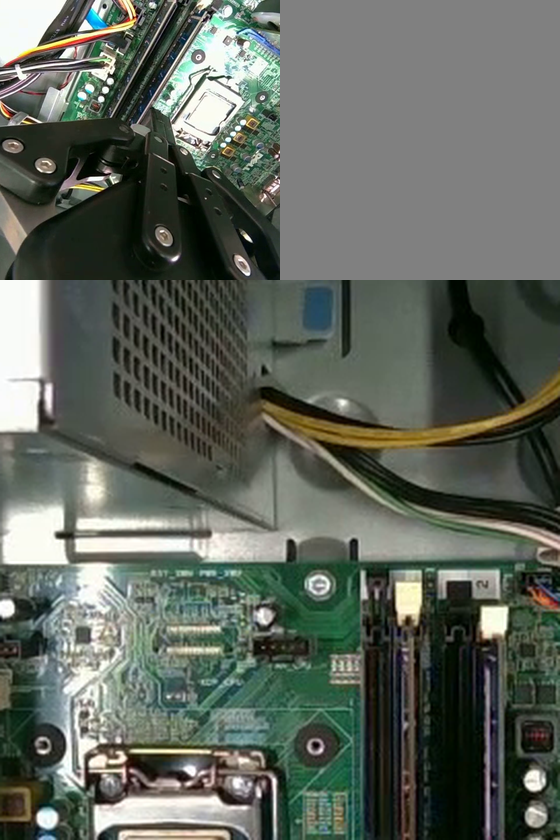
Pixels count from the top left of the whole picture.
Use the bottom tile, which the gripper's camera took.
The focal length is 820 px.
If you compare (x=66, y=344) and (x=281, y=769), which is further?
(x=281, y=769)

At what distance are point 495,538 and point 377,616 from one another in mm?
38

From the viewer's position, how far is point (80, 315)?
0.09m

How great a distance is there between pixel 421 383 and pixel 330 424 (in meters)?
0.04

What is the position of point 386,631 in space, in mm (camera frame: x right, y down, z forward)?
(28, 19, 212)

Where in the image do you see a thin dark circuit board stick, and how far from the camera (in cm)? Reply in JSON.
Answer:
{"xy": [421, 744], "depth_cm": 20.9}

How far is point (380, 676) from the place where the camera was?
0.21 meters

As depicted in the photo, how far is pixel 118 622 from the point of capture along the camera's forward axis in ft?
0.74

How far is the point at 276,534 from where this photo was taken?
23.0cm

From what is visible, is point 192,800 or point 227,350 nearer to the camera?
point 227,350

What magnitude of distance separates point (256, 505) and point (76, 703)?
7.6 cm

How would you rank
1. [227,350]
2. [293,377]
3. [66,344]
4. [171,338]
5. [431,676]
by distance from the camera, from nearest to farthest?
[66,344] < [171,338] < [227,350] < [431,676] < [293,377]

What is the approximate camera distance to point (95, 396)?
0.10 m

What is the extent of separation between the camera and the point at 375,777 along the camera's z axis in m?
0.21

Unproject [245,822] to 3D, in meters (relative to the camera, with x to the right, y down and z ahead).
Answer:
(-0.009, 0.070, 0.214)

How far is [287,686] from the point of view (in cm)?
21.9

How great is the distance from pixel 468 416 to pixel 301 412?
5.0 centimetres

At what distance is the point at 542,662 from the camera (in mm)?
210
